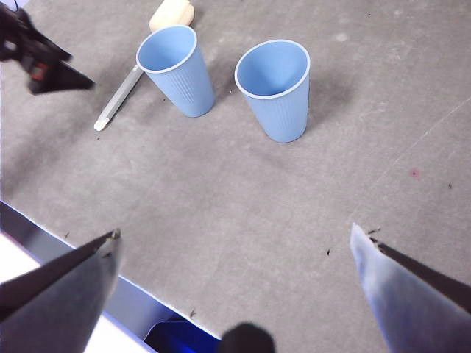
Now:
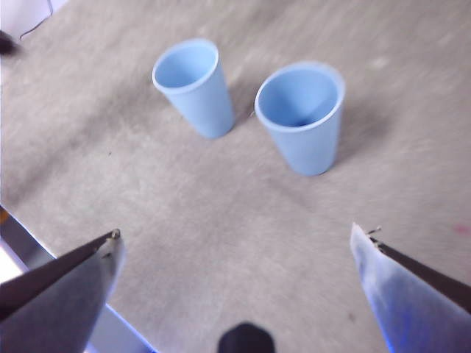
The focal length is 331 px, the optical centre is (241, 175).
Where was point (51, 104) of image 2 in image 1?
[32, 96]
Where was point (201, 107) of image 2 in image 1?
[184, 86]
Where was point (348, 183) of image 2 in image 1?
[319, 145]
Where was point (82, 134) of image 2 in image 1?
[68, 123]
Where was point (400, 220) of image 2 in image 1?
[365, 171]
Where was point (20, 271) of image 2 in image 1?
[25, 253]
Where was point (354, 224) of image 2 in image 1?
[326, 178]
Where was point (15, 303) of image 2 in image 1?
on the gripper
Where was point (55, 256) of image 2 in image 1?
[57, 235]
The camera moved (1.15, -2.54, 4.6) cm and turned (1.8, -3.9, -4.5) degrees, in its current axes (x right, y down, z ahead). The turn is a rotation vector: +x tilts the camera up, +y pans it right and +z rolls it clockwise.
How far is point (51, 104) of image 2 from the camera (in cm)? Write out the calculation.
Same point in image 1: (32, 96)
Lens distortion: small
Without the rotation = (32, 96) rotated by (-1.8, 3.9, 4.5) degrees = (70, 95)
Parallax in x = 70 − 51 = 19 px
Pixels from centre = 70 − 241 = -171 px
Depth = (focal length × move right − pixels from centre × move ahead) / parallax = (331 × 1.15 − (-171) × 4.6) / 19 = (380.65 − (-786.6)) / 19 = 1167.25 / 19 = 61.4 cm
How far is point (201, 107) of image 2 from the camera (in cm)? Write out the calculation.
Same point in image 1: (184, 86)
Lens distortion: small
Without the rotation = (184, 86) rotated by (-1.8, 3.9, 4.5) degrees = (214, 95)
Parallax in x = 214 − 201 = 13 px
Pixels from centre = 214 − 241 = -27 px
Depth = (focal length × move right − pixels from centre × move ahead) / parallax = (331 × 1.15 − (-27) × 4.6) / 13 = (380.65 − (-124.2)) / 13 = 504.85 / 13 = 38.8 cm
